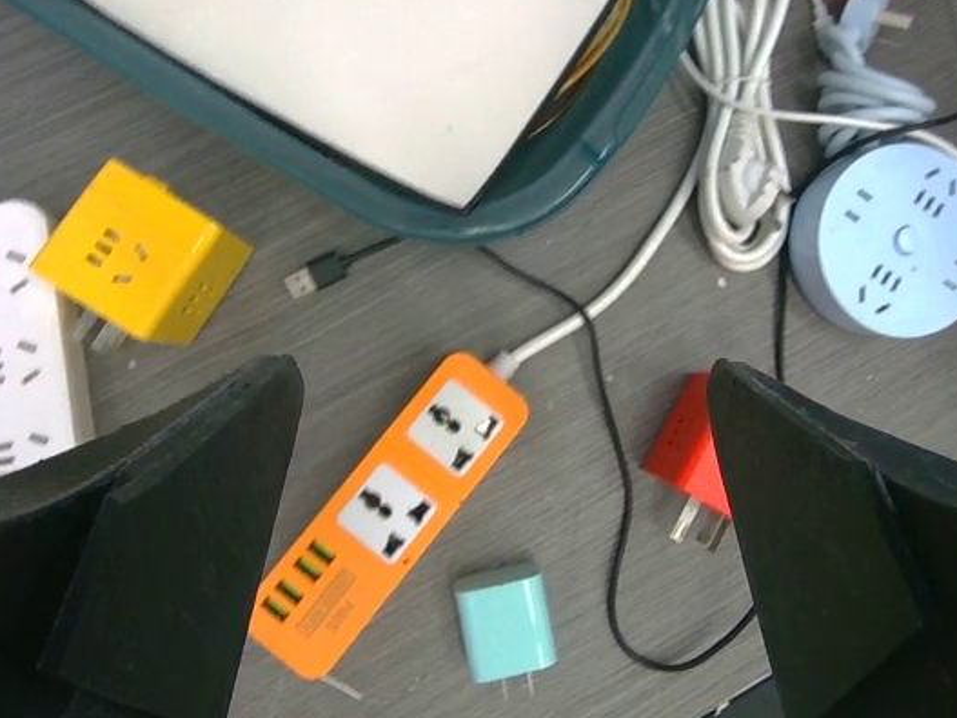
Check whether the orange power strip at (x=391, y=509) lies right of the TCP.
Nope
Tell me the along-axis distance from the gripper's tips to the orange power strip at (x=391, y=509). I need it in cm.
Around 4.8 cm
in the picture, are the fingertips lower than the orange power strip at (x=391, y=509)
Nope
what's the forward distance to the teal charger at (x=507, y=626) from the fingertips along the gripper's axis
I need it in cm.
Around 0.7 cm
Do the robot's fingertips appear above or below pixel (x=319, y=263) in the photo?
Below
